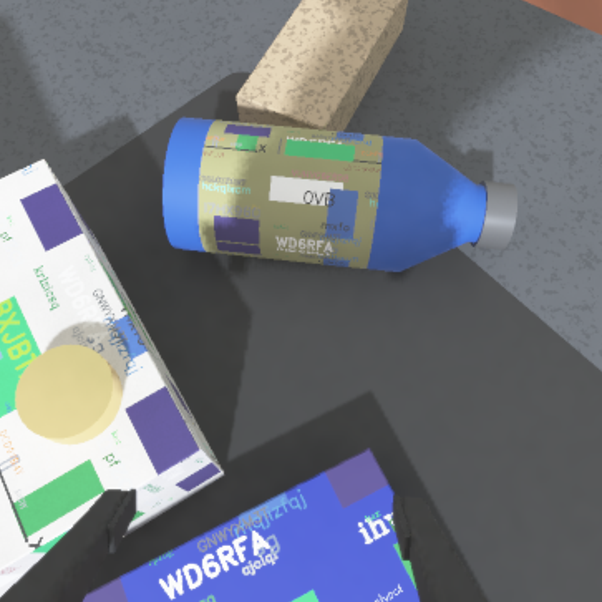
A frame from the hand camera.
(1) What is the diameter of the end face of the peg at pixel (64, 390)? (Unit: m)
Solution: 0.03 metres
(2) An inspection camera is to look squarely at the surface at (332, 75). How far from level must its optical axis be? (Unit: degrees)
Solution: 90 deg
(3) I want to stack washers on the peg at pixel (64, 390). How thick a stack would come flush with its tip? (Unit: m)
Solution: 0.01 metres
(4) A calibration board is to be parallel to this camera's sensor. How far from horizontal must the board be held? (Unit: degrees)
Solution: 23 deg
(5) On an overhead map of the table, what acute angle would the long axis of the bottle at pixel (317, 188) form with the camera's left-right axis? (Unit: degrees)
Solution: 7 deg
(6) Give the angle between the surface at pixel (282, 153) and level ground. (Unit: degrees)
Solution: 1 deg
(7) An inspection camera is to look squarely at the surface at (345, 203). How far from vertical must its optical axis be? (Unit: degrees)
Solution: 35 deg
